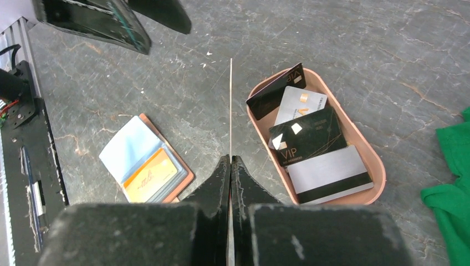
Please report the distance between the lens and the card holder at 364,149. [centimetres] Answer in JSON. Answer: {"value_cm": 26.7}
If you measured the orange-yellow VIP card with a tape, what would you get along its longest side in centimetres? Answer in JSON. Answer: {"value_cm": 8.5}
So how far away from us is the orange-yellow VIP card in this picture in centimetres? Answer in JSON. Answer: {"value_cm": 35.8}
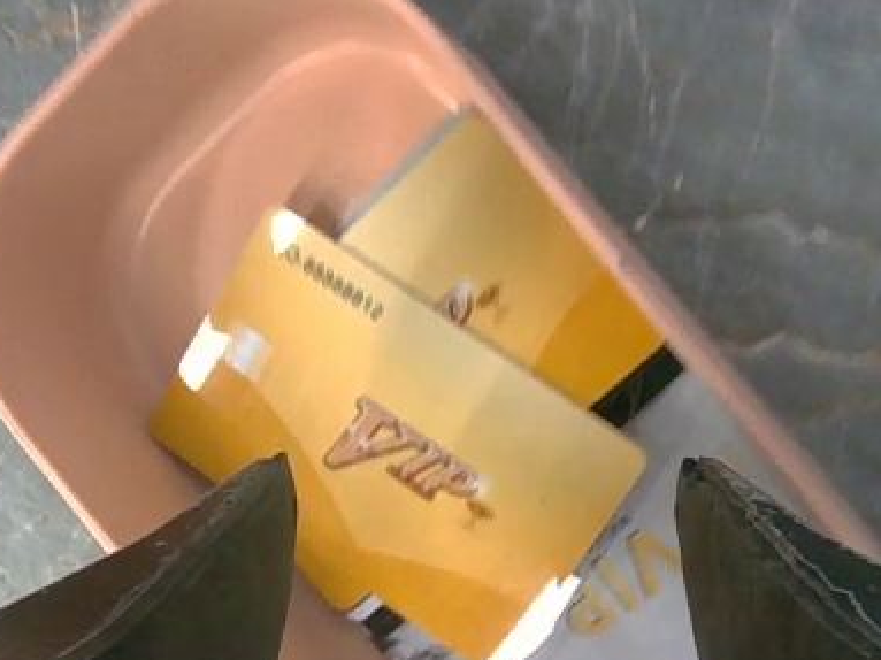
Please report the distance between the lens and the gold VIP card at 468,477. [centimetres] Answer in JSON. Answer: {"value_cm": 18.7}
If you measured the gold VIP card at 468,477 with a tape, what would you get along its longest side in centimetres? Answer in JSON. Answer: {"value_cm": 8.7}
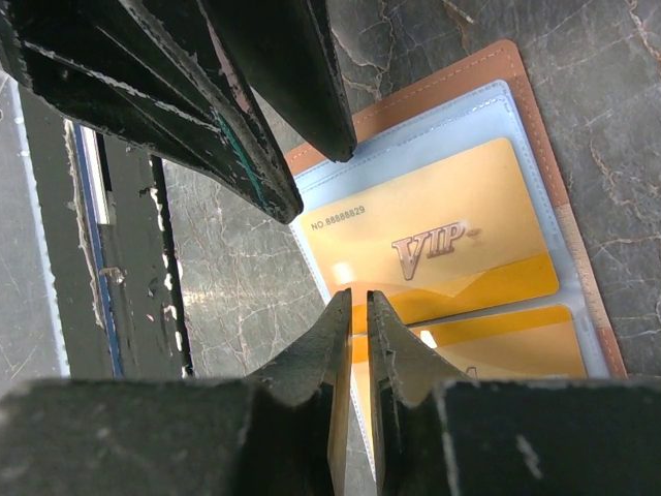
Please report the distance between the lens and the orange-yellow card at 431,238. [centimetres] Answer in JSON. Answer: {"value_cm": 15.8}
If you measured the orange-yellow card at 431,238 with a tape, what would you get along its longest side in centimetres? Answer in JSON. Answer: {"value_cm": 8.4}
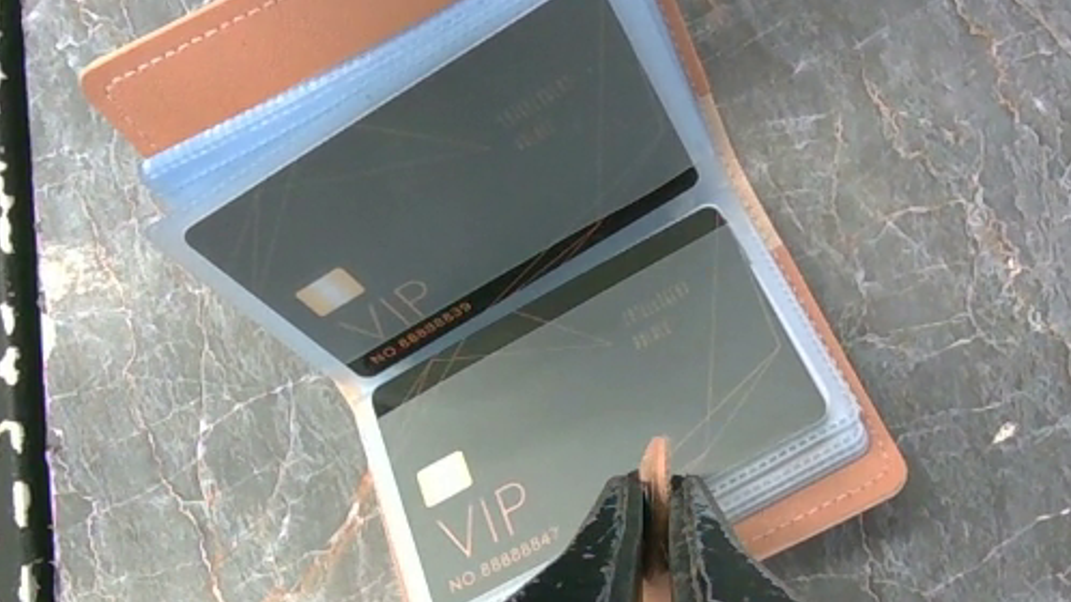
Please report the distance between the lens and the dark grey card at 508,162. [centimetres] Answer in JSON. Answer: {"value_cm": 17.4}
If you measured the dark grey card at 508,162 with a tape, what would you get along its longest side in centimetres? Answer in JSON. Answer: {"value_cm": 8.4}
